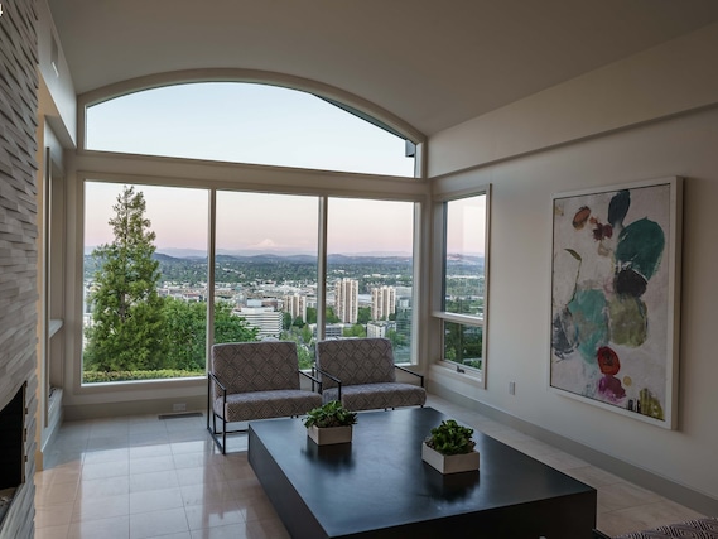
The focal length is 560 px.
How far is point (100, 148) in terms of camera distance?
5.43 m

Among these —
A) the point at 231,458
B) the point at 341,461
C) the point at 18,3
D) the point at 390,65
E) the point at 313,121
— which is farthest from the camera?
the point at 313,121

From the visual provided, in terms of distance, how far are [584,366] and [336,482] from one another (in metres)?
2.47

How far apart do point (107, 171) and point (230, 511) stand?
359 cm

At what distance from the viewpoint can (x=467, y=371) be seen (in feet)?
20.5

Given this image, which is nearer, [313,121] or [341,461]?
[341,461]

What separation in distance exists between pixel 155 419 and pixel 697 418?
4559 millimetres

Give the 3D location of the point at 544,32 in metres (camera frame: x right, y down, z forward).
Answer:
(1.37, -1.75, 4.13)

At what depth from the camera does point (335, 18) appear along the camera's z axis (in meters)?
4.47

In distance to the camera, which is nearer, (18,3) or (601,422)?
(18,3)

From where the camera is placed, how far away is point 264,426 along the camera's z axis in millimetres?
4023

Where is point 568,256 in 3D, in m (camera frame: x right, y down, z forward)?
(1.76, -0.11, 4.71)

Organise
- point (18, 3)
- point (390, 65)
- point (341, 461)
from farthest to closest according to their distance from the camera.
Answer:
point (390, 65) → point (341, 461) → point (18, 3)

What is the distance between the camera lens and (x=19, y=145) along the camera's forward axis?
2349 mm

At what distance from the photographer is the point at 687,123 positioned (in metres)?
3.84

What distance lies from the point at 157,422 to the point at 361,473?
9.47 feet

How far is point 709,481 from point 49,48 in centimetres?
512

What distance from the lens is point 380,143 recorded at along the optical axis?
21.8 ft

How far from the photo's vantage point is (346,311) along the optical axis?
261 inches

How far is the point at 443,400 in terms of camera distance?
21.2ft

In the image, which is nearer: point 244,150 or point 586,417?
point 586,417

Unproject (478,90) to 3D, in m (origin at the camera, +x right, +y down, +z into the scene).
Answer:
(1.13, -1.70, 5.28)

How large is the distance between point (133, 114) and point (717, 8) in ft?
16.3
